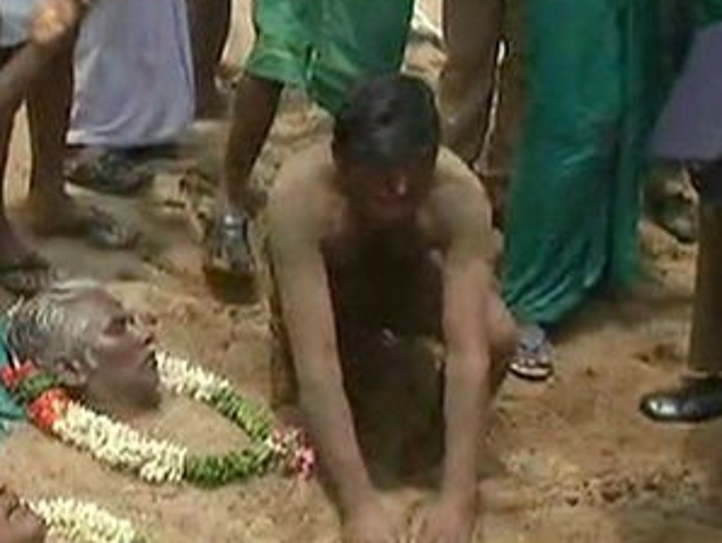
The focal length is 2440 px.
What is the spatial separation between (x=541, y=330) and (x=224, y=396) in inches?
35.8

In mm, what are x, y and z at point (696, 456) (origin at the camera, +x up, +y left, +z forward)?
(-399, -721, 5274)

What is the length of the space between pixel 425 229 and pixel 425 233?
1 centimetres

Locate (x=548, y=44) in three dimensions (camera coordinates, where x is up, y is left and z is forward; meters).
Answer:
(0.52, -0.43, 5.64)

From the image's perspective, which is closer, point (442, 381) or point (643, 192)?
point (442, 381)

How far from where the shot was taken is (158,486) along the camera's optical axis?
16.0ft

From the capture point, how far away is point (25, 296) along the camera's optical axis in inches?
219

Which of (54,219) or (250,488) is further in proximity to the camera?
(54,219)

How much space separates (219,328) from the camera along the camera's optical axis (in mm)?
5656

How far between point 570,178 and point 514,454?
0.77 meters

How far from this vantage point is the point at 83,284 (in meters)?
5.29

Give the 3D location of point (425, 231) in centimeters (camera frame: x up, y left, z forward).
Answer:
(8, -13, 501)

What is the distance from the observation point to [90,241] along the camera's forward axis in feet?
19.6

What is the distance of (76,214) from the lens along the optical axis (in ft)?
19.7

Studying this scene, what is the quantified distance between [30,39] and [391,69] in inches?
51.2

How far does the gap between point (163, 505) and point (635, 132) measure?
159cm

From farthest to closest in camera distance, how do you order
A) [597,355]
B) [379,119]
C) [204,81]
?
1. [204,81]
2. [597,355]
3. [379,119]

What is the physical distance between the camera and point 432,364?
5369mm

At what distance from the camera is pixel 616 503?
506cm

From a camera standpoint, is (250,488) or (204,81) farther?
(204,81)

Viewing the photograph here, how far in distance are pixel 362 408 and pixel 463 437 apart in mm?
460

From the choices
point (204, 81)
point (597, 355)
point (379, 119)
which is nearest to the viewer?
point (379, 119)

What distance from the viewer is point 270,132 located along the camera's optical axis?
6.60 meters
